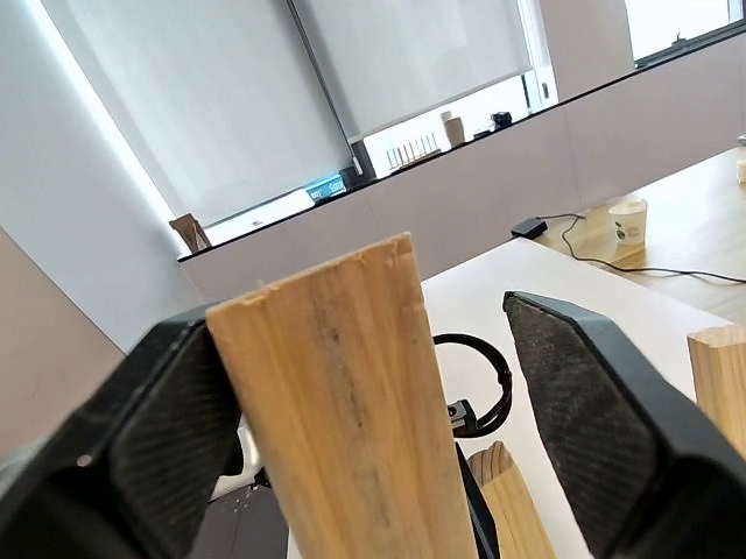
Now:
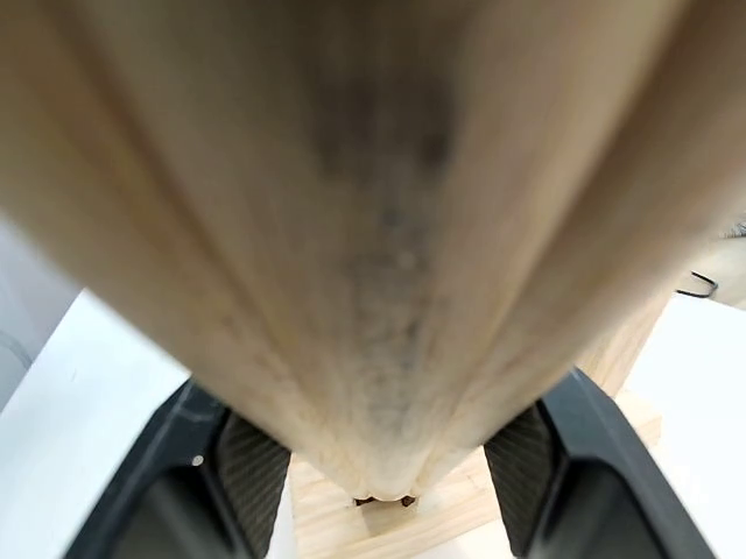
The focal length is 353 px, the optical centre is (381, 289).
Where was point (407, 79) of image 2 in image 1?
out of view
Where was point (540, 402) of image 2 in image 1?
on the gripper
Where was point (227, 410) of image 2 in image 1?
on the gripper
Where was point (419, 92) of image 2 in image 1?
out of view
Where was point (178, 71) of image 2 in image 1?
out of view
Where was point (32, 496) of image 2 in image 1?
out of view
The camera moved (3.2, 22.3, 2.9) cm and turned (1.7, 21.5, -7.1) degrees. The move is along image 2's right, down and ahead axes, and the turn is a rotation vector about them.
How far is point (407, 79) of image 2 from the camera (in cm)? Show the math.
Match in image 1: out of view, so can't triangulate
Depth ≈ 3.1 cm
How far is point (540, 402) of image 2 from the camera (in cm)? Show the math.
Match in image 1: it moves with the camera, so can't triangulate
Depth ≈ 6.1 cm
